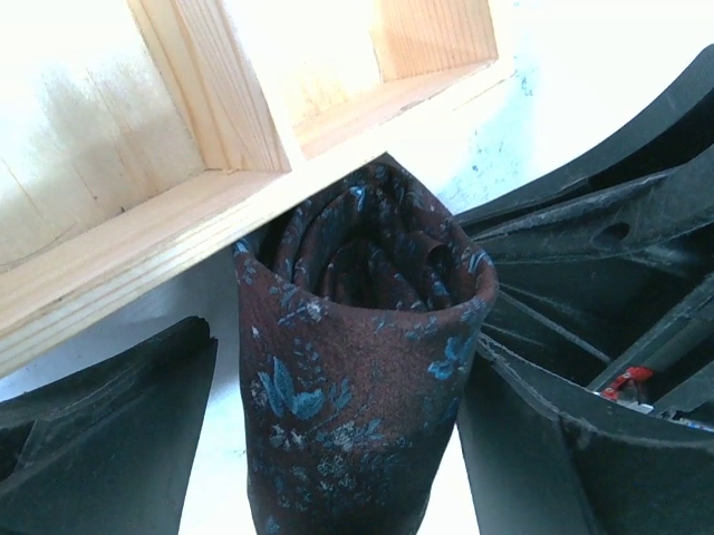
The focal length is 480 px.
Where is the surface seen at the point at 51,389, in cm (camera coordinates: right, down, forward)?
(-5.6, 2.2, 8.6)

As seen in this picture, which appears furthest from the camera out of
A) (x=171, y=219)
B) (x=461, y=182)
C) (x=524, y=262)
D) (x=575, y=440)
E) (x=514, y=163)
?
(x=514, y=163)

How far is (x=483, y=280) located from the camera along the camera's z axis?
0.11 m

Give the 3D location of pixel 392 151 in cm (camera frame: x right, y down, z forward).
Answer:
(1.4, -4.5, 18.9)

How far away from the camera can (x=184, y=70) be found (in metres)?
0.12

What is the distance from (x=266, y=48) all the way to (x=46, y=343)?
0.362 feet

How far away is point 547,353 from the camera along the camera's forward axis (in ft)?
0.55

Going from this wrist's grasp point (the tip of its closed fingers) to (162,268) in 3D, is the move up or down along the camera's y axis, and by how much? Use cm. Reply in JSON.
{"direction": "up", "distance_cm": 1.9}

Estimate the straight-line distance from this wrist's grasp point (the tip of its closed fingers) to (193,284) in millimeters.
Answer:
44

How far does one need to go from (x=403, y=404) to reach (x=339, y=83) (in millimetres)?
119

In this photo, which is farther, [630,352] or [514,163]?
[514,163]

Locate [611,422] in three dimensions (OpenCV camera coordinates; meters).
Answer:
(0.038, 0.023, 0.073)

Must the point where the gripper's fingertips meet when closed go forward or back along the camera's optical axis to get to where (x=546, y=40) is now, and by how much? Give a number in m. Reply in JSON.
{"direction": "forward", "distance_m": 0.087}

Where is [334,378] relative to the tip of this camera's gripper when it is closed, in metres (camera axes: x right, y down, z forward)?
(0.005, 0.002, -0.061)

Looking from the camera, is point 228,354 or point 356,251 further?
point 228,354

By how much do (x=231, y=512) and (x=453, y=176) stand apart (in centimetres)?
16.1

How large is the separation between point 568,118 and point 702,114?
13.1 centimetres

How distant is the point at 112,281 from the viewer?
85mm

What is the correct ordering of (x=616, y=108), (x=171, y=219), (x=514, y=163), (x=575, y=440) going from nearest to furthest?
(x=575, y=440), (x=171, y=219), (x=514, y=163), (x=616, y=108)

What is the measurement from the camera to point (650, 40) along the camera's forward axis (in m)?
0.30

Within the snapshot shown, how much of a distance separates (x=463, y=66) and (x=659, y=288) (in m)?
0.09

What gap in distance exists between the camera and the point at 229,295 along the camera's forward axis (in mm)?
157

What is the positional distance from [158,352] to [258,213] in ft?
0.13

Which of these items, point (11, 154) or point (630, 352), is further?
point (630, 352)

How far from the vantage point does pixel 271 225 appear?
0.12m

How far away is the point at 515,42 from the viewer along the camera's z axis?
22.2 cm

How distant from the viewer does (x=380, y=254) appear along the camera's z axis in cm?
13.4
